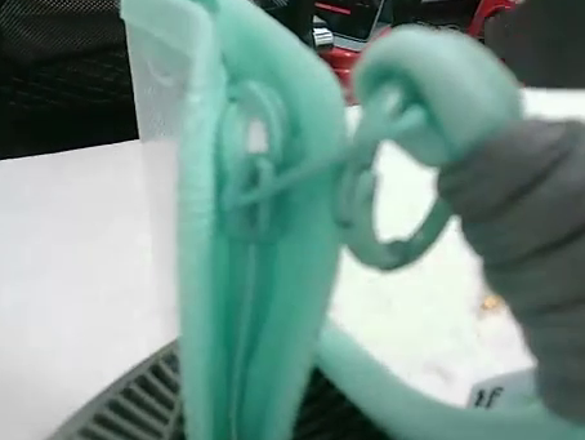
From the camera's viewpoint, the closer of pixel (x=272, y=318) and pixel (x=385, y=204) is pixel (x=272, y=318).
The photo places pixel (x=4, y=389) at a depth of 0.293 m.
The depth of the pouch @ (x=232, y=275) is 0.096 m.
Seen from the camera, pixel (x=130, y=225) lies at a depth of 0.388 m.
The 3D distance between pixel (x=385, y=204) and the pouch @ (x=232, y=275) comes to 0.329 m.
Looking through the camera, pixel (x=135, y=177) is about 0.426 m away.
